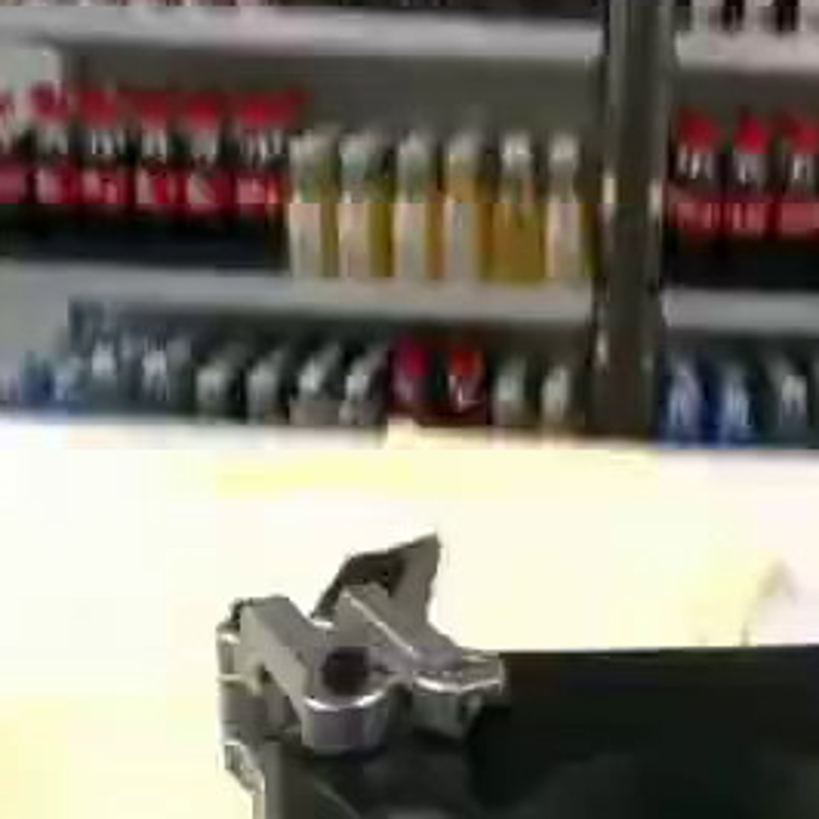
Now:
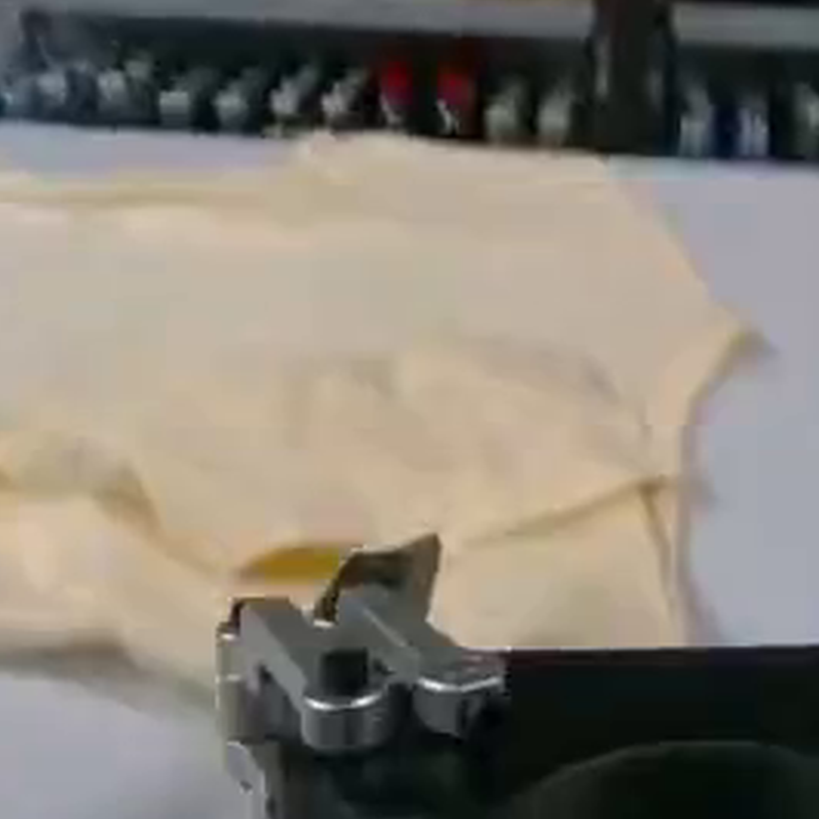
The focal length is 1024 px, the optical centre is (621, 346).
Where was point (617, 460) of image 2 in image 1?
hidden
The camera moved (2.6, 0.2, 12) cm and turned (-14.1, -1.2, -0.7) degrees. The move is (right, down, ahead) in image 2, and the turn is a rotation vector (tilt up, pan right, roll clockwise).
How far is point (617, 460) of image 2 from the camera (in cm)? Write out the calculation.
Match in image 1: hidden, so can't triangulate
Depth ≈ 33.3 cm
